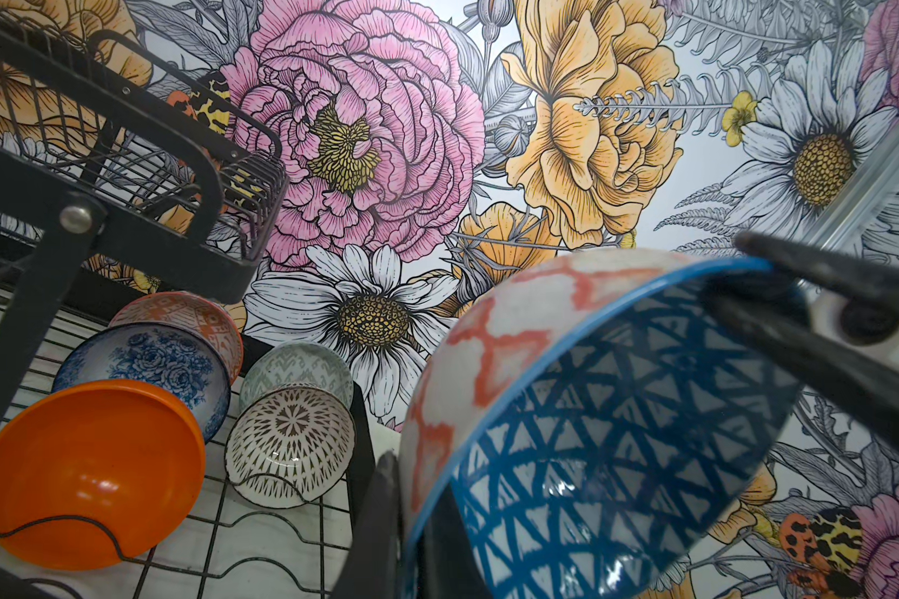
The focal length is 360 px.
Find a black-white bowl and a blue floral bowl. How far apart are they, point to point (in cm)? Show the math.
Black-white bowl: pixel (293, 444), depth ≈ 37.5 cm
Blue floral bowl: pixel (152, 359), depth ≈ 31.9 cm
Offset across the image ≈ 14.1 cm
Depth offset = 37.5 − 31.9 = 5.6 cm
Total distance = √(offset across the image² + depth offset²) = √(14.1² + 5.6²) = 15.2 cm
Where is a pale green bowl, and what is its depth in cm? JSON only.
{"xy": [297, 367], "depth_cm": 38.6}
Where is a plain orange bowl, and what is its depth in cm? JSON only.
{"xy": [89, 471], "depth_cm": 23.4}
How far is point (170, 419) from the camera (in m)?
0.234
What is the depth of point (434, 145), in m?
0.486
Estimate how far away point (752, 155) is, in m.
0.563
